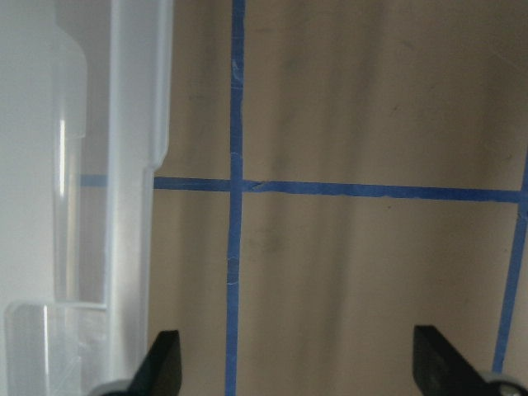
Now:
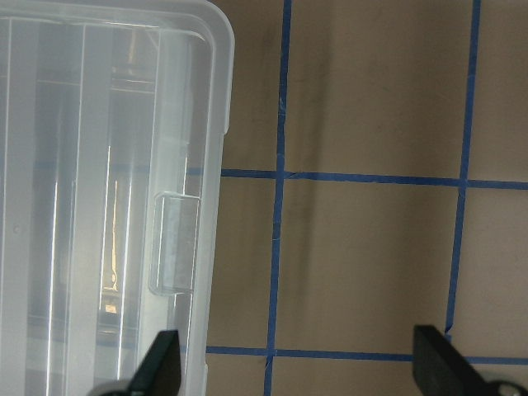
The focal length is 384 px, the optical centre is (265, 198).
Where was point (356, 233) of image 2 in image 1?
[356, 275]
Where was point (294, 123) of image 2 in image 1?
[257, 102]
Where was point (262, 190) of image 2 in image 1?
[211, 210]
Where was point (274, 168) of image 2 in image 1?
[227, 175]
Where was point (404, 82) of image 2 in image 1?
[440, 32]
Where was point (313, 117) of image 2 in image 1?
[288, 92]
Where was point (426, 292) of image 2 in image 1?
hidden
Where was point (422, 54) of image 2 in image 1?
out of view
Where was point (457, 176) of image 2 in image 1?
[518, 188]
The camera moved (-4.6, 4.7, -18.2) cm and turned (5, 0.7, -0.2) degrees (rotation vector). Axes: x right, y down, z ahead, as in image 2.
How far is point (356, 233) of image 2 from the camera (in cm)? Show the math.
In image 1: (356, 275)
Lens distortion: small
Without the rotation = (356, 275) rotated by (-5, -0.7, 0.2) degrees = (353, 311)
Disparity in y = 311 - 233 = 78 px
Pixels from centre = 311 - 198 = 113 px
Depth = (focal length * move down - pixels from centre * move ahead) / disparity = (384 * 4.7 - 113 * (-18.2)) / 78 = (1804.8 - (-2056.6)) / 78 = 3861.4 / 78 = 49.5 cm
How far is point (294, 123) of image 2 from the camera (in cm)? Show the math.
In image 1: (257, 102)
Lens distortion: small
Without the rotation = (257, 102) rotated by (-5, -0.7, 0.2) degrees = (253, 137)
Disparity in x = 253 - 294 = -41 px
Pixels from centre = 253 - 265 = -12 px
Depth = (focal length * move right - pixels from centre * move ahead) / disparity = (384 * (-4.6) - (-12) * (-18.2)) / (-41) = (-1766.4 - 218.4) / (-41) = -1984.8 / (-41) = 48.4 cm
